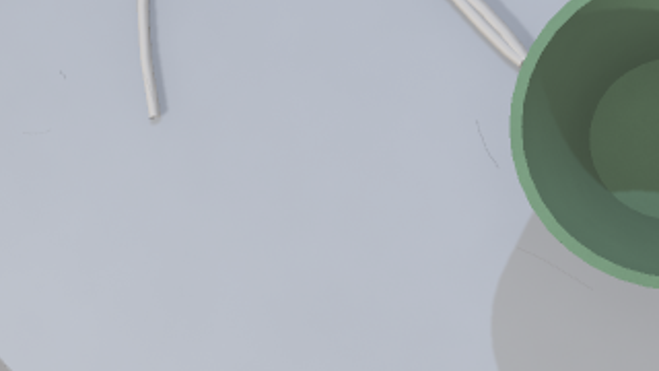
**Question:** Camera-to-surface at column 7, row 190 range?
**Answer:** 40.1 cm

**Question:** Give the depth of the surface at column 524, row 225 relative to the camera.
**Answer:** 34.5 cm

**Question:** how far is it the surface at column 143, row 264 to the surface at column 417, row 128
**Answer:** 11.1 cm

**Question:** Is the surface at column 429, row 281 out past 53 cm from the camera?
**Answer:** no

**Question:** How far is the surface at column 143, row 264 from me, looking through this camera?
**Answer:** 38.4 cm

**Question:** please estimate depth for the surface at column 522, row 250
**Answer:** 34.5 cm

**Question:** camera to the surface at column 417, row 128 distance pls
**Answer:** 35.5 cm

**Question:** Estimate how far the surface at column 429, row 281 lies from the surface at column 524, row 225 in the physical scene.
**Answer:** 3.6 cm

